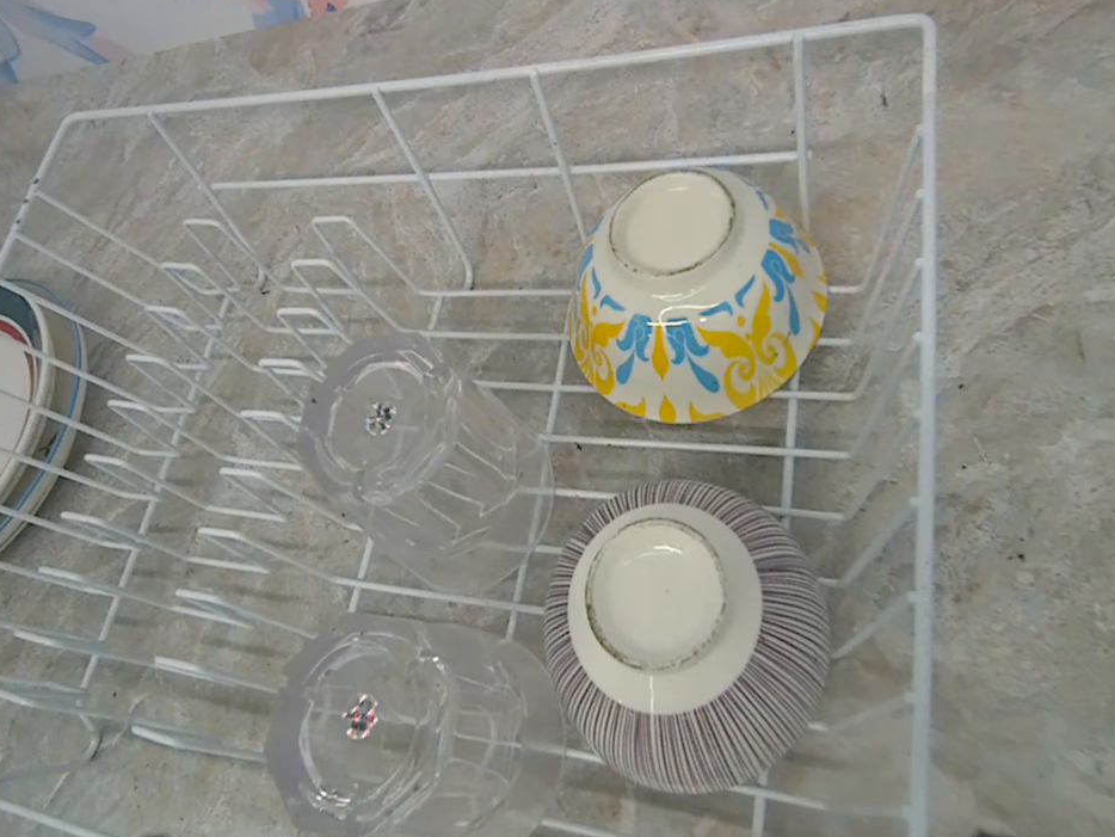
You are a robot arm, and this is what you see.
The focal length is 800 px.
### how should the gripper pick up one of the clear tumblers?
Gently, by the sides, with low force.

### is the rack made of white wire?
Yes, it's a white wire rack.

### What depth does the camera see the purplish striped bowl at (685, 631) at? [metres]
0.265

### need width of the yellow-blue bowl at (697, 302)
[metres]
0.105

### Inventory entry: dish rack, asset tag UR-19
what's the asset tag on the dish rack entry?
UR-19

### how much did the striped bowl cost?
Can't tell from a photo.

